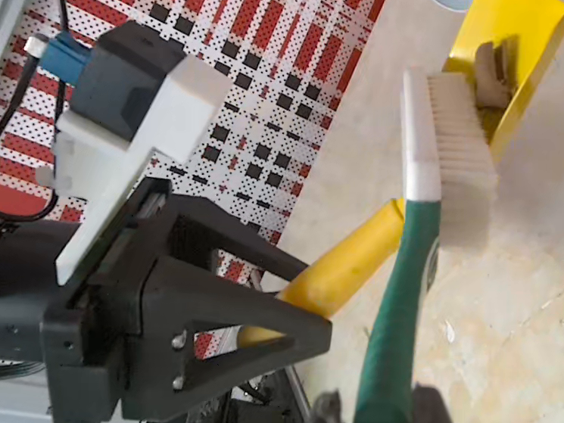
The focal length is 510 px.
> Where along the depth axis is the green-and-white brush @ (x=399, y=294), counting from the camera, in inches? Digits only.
4.5
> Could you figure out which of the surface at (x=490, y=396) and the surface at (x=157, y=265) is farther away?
surface at (x=490, y=396)
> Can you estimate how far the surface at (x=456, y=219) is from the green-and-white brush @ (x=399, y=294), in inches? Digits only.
1.9
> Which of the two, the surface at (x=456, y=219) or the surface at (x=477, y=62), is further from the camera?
surface at (x=477, y=62)
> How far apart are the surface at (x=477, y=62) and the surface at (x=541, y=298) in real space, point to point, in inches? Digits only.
7.2
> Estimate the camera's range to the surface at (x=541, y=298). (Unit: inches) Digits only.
12.1
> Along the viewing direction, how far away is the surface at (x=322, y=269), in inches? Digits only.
9.2
